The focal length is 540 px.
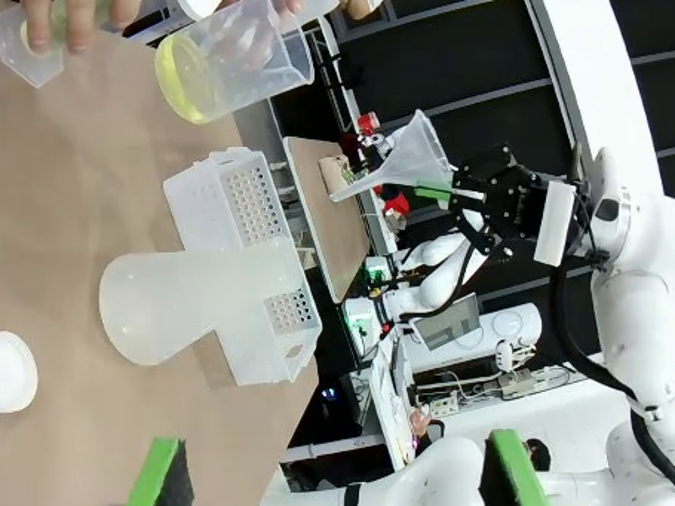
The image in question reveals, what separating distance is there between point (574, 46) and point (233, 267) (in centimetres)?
433.6

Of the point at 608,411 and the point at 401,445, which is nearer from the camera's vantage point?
the point at 401,445

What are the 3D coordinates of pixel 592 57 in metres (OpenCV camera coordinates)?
(2.065, -1.634, 3.855)

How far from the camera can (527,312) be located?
149.12 inches

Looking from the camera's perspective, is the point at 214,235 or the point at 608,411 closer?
the point at 214,235

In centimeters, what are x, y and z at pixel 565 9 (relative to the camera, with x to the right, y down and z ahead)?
(184.5, -202.0, 381.4)

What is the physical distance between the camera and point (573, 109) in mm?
4021

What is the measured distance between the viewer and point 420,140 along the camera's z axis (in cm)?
58.5

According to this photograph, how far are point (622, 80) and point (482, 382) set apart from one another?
9.759 feet

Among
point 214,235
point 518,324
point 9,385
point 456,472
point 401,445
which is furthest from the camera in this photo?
point 518,324

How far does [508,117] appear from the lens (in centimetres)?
433.2

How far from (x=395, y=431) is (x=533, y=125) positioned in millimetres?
3230

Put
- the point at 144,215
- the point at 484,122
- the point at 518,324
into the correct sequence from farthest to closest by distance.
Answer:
the point at 484,122 > the point at 518,324 > the point at 144,215

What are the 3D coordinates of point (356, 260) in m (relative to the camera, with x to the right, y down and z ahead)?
(0.085, 0.032, 2.368)

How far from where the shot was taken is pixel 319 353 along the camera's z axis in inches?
78.19

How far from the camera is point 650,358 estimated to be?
50.6 cm

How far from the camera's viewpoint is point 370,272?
257.5 cm

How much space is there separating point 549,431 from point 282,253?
166.23 inches

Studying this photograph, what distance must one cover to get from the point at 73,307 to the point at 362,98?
14.224ft

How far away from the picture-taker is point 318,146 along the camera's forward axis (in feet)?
7.468

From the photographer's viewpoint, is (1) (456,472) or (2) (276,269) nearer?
(2) (276,269)

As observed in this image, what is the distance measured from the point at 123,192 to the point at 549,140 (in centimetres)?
438.7

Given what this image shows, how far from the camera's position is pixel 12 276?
33.6 centimetres
